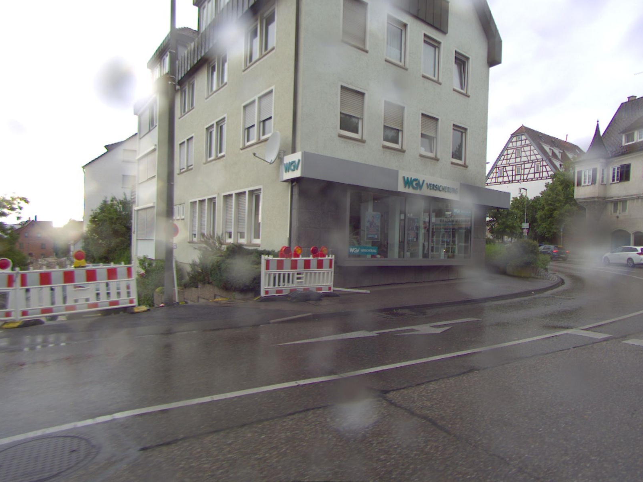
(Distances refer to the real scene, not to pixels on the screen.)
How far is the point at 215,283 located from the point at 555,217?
49416 millimetres

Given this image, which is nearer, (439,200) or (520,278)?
(439,200)

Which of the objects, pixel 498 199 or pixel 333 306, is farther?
pixel 498 199

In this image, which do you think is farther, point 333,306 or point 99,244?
point 99,244

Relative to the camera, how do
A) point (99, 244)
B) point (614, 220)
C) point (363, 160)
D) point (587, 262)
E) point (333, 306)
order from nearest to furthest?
point (333, 306), point (363, 160), point (99, 244), point (614, 220), point (587, 262)

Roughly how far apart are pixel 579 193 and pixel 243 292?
3915 cm

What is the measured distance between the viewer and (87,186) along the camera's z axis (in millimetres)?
42193

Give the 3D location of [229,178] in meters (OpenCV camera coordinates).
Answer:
(-3.50, -2.30, 15.10)

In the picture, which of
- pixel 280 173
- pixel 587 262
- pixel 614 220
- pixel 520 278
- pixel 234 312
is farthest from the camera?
pixel 587 262

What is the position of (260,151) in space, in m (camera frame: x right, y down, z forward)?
(-2.03, -2.86, 13.24)

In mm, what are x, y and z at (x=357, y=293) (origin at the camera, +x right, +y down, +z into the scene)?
(989, 1421, 11015)

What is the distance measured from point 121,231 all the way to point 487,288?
31.5 meters

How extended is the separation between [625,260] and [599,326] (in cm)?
2667

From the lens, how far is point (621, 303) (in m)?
10.5

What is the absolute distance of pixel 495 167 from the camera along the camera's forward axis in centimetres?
6946

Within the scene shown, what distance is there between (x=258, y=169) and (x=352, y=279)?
4.66 m

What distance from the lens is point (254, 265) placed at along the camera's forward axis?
10194 millimetres

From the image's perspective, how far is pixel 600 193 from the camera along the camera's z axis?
121 ft

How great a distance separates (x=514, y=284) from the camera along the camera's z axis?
47.0 ft

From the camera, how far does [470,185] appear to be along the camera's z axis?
15493 mm

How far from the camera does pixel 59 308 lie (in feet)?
26.6

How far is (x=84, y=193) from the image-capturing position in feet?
138

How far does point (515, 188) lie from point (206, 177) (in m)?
62.4
